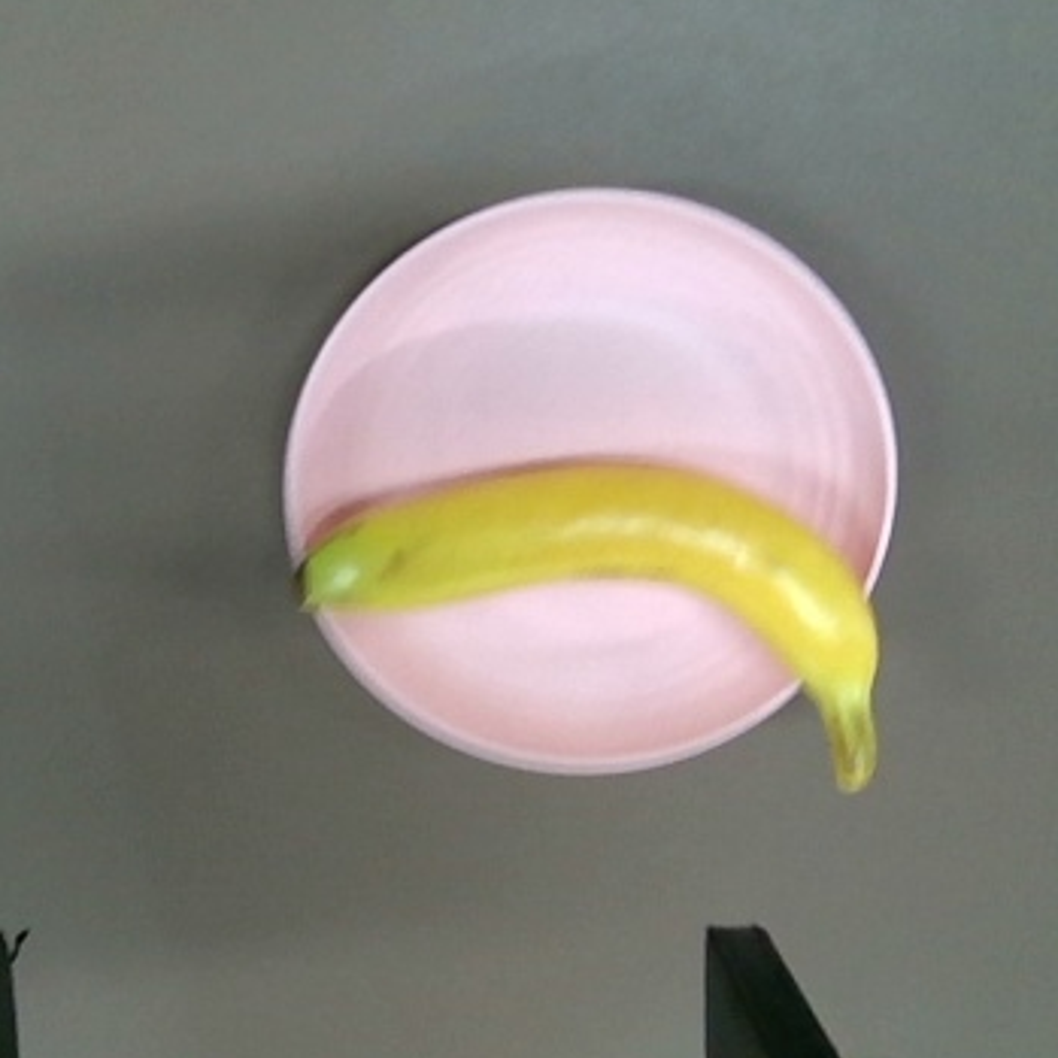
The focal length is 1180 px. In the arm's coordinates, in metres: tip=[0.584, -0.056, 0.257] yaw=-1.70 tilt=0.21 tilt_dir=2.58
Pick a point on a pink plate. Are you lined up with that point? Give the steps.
Pink plate: at (568, 322)
Going straight down, the gripper lands at: (460, 491)
Error right in the image ≈ 0.034 m
Error up in the image ≈ 0.051 m
Image right, in the arm's axes = (cos(yaw), sin(yaw)) = (cos(-1.70), sin(-1.70)) = (-0.129, -0.992)
Image up, in the arm's axes = (-sin(yaw), cos(yaw)) = (0.992, -0.129)
Move = error right × image right + error up × image up = 0.034 × (-0.129, -0.992) + 0.051 × (0.992, -0.129) = (0.046, -0.040) m
New position = tip + move = (0.584, -0.056) + (0.046, -0.040) = (0.630, -0.096) m
Distance to move = √(0.046² + (-0.040)²) = 0.061 m
Lined up (within 0.02 m)? 0.061 ≥ 0.02, so no
